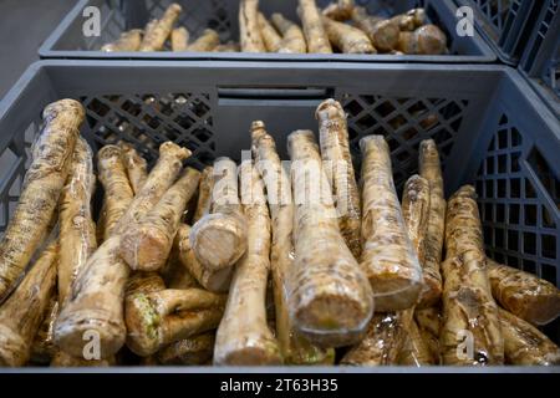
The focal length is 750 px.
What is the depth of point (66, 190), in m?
0.787
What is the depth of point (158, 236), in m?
0.676
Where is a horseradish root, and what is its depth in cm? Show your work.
Pixel: (281, 250)
Edge pixels: (259, 121), (301, 362)
Span in the image = √((301 − 259)² + (362 − 121)²) = 245 px
Real span ≈ 23.0 cm
Depth = focal length × real span ÷ span in the image = 750 × 23.0 ÷ 245 = 70.4 cm
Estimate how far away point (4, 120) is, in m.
0.764
